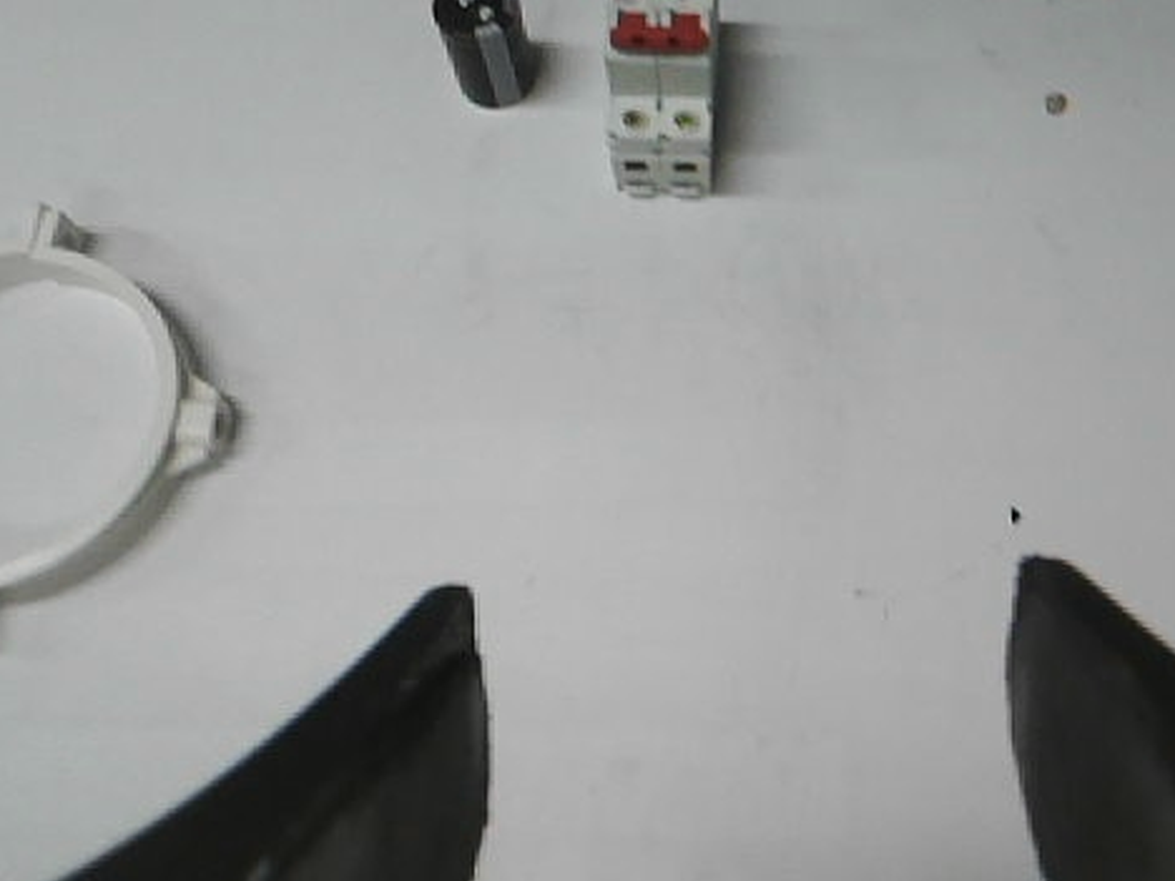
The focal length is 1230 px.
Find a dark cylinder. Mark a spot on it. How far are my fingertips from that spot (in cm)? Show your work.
Where the fingertips would meet: at (764, 669), depth: about 11.7 cm
Dark cylinder: at (475, 6), depth: about 43.0 cm
Ahead = object depth - fingertip depth = 43.0 - 11.7 = 31.3 cm
Right of the fingertips: about -9.2 cm
Down from the fingertips: about -14.4 cm
Total distance = sqrt(ahead^2 + right^2 + down^2) = sqrt(31.3^2 + (-9.2)^2 + (-14.4)^2) = 35.7 cm
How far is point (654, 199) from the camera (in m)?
0.453
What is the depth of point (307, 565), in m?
0.401
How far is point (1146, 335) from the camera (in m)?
0.436
